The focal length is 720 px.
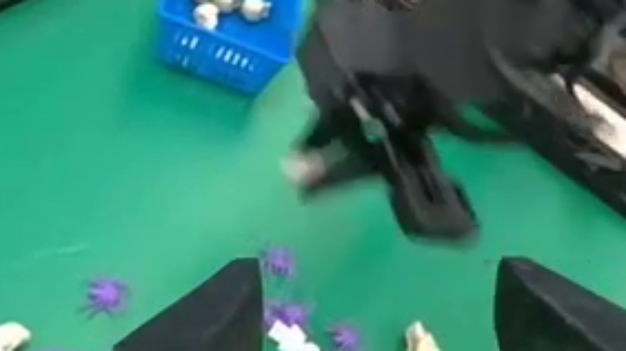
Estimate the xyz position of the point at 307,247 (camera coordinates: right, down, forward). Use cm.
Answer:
(-0.4, 5.4, 54.1)

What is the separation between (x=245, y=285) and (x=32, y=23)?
531 mm

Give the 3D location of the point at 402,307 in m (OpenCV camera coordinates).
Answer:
(0.068, 0.100, 0.545)

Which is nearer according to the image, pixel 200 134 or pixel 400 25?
pixel 400 25

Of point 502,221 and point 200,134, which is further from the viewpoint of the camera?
point 502,221

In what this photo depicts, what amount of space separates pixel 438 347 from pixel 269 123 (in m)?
0.23

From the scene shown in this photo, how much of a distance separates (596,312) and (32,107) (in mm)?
490

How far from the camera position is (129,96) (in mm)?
558

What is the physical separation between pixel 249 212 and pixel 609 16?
29.5cm

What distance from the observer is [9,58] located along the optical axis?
530mm

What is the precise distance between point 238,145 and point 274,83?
0.10m

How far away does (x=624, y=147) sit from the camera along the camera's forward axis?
0.81m

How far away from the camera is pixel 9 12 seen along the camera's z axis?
559 mm

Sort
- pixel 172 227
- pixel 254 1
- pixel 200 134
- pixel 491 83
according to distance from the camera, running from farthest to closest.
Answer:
pixel 254 1
pixel 200 134
pixel 172 227
pixel 491 83

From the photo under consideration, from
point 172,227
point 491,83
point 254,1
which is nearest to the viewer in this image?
point 491,83

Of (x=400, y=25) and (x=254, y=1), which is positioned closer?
(x=400, y=25)

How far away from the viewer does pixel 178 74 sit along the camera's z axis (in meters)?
0.60

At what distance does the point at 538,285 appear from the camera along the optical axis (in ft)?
0.31

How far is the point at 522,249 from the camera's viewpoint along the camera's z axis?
0.65m

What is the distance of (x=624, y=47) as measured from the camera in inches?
87.92

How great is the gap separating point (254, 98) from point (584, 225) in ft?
1.17

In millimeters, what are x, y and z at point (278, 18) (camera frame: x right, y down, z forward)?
(-31, -142, 649)

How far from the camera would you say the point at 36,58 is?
0.54m
